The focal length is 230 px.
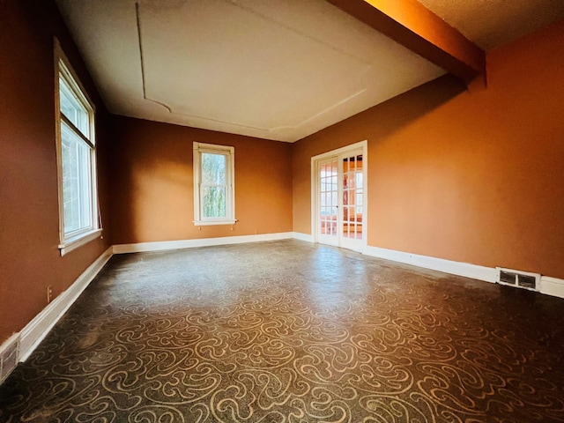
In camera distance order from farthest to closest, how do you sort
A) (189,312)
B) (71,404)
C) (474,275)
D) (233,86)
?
(233,86)
(474,275)
(189,312)
(71,404)

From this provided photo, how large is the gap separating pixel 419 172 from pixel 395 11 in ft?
7.08

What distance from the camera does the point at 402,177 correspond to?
12.0 ft

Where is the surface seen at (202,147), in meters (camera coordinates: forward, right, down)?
(5.18, -1.78, -1.42)

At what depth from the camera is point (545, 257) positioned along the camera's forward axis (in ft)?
7.78

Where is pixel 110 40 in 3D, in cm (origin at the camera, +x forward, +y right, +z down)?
(246, -181, -181)

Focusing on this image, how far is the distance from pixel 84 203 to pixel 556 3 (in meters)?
5.47

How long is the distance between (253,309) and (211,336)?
1.56 feet

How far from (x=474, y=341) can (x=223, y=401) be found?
1.60m

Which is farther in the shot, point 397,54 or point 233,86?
point 233,86

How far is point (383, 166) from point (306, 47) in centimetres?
227

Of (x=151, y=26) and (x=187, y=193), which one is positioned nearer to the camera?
(x=151, y=26)

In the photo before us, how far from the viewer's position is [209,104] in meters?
3.99

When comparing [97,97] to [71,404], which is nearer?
[71,404]

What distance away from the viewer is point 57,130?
2.02 metres

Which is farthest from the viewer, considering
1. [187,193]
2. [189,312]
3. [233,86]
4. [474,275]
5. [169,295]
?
[187,193]

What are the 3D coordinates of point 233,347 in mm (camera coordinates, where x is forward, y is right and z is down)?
(1479, -306, 866)

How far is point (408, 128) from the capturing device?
356 cm

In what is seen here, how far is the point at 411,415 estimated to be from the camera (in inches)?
38.6

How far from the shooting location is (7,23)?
1.38 metres

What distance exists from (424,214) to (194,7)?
3.65 metres

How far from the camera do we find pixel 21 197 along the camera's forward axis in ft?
4.88

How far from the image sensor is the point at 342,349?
144 cm
